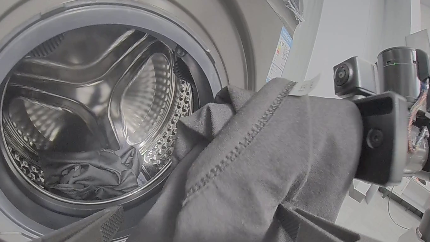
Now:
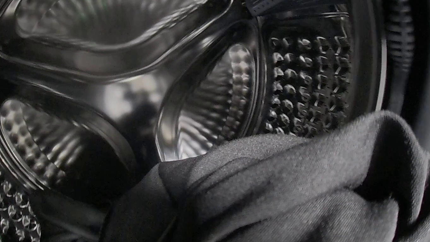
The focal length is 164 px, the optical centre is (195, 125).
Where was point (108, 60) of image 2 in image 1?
[79, 74]
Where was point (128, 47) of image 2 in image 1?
[89, 66]
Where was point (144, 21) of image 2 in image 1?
[97, 50]
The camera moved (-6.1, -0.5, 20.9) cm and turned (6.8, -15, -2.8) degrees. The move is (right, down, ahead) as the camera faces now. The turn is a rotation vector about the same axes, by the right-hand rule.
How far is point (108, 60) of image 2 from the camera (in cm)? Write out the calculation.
Same point in image 1: (79, 74)
Lens distortion: too large to triangulate
Depth ≈ 18.2 cm
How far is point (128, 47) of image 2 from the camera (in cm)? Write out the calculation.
Same point in image 1: (89, 66)
Lens distortion: too large to triangulate
Depth ≈ 18.7 cm
